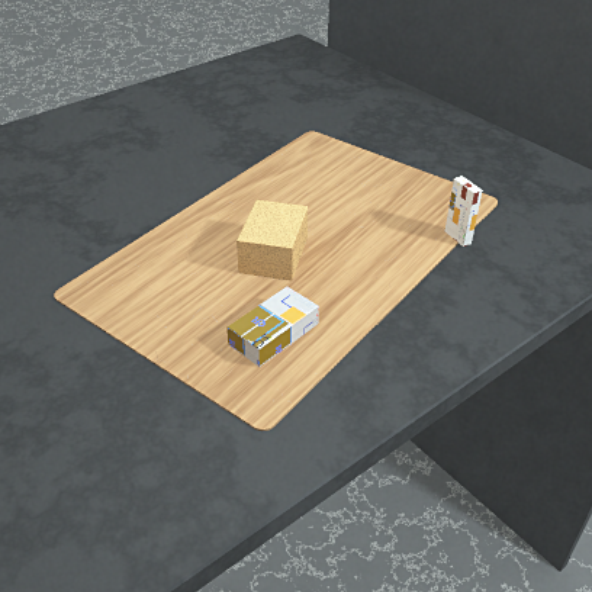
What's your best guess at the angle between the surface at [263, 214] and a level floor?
0 degrees
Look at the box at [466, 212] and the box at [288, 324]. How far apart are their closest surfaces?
20.6 cm
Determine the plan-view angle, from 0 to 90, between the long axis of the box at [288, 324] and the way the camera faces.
43 degrees
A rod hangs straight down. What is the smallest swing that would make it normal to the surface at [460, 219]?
89 degrees
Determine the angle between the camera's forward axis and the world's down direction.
49 degrees
